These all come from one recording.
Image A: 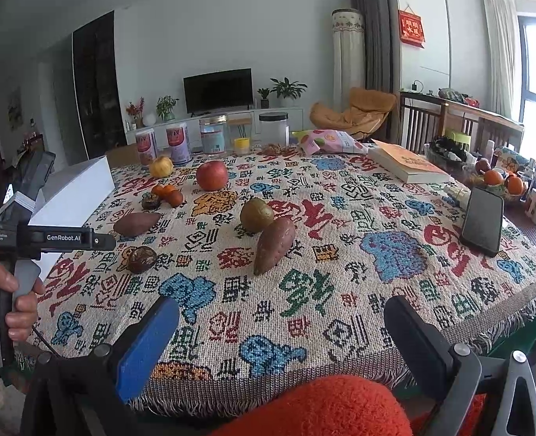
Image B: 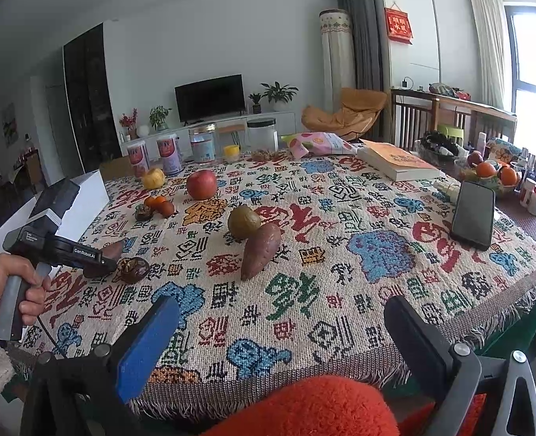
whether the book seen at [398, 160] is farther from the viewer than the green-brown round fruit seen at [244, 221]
yes
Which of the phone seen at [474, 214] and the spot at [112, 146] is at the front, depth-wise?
the phone seen at [474, 214]
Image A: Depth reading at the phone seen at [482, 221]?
11.2in
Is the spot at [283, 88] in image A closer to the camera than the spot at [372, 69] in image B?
no
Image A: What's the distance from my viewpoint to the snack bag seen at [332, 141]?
24.9in
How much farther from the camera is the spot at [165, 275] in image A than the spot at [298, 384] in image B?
5.3in
